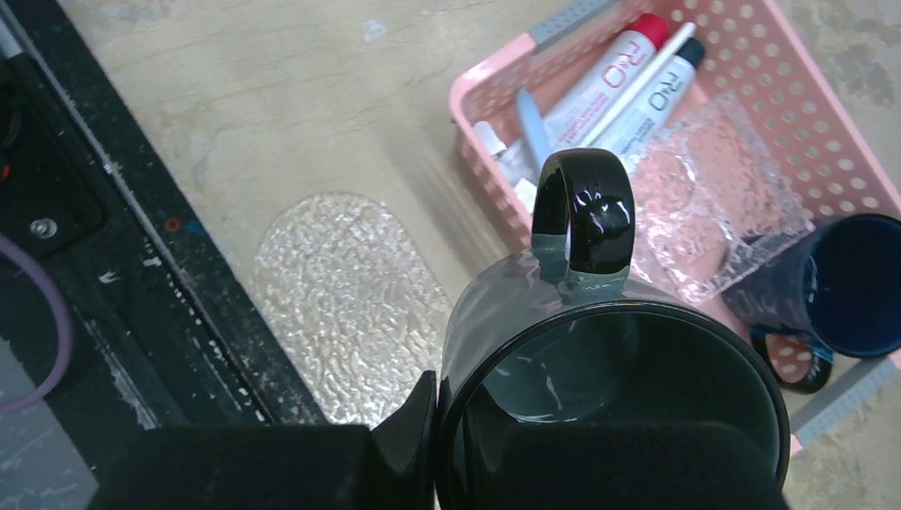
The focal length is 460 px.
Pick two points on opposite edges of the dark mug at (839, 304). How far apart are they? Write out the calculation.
True span: about 8.5 cm
Edge pixels: (799, 241), (873, 356)
Span in the image = sqrt((873 - 799)^2 + (356 - 241)^2) = 137 px
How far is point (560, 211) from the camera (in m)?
0.131
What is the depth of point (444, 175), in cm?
34.4
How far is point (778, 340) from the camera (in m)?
0.317
